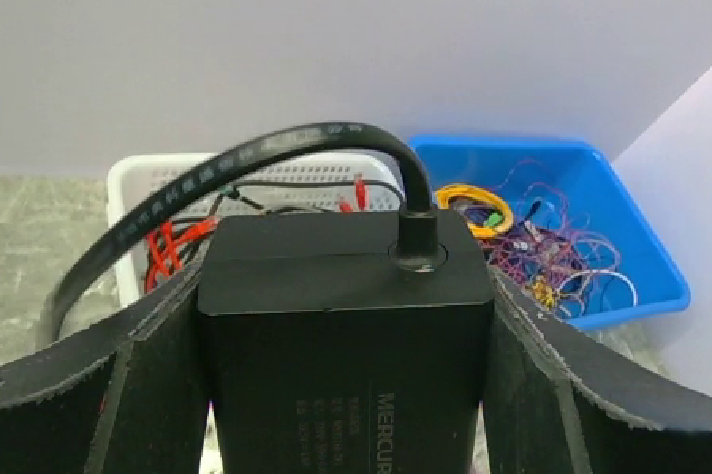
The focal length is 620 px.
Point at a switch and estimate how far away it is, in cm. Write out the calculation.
Location: (345, 356)
Endpoints: (209, 391), (481, 391)
Size in pixels = 481 - 209 = 272 px
True size: about 5.6 cm
Distance from the camera = focal length * true size / size in pixels = 620 * 5.6 / 272 = 12.8 cm
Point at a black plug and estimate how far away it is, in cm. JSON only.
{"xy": [416, 237], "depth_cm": 12.8}
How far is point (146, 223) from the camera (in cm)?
13.9
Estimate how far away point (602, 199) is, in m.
1.002
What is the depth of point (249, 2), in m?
0.620
